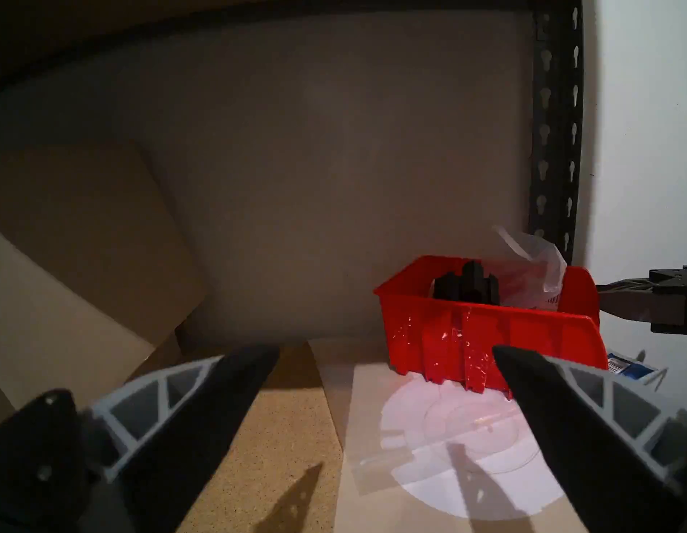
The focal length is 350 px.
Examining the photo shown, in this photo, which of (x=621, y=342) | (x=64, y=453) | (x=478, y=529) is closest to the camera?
(x=64, y=453)

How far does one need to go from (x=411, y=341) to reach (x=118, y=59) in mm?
418

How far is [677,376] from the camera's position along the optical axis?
43.8 centimetres

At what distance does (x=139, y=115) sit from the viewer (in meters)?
0.37

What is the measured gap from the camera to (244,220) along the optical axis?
0.40 m

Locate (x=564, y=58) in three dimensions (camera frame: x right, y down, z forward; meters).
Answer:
(0.217, -0.209, 0.299)

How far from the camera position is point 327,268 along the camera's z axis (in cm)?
41.6

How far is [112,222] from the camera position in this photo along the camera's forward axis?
0.953 feet

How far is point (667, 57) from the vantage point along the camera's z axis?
30.1cm

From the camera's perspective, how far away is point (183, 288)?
1.152 ft

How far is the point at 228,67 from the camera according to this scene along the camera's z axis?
347 millimetres

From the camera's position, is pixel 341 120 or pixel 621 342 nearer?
pixel 341 120

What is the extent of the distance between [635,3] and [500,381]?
0.44 metres

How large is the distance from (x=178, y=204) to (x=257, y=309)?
15.3 centimetres

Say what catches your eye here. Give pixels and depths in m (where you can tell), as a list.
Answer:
- flat tan cardboard box (431,518): 0.163 m
- clear plastic bag (533,269)
- black ridged block (467,285): 0.233 m
- whole bin (492,338)

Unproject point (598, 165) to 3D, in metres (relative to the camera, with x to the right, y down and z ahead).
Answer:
(0.293, -0.117, 0.355)

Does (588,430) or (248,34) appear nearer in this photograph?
(588,430)

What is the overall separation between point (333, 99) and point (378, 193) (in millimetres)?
108
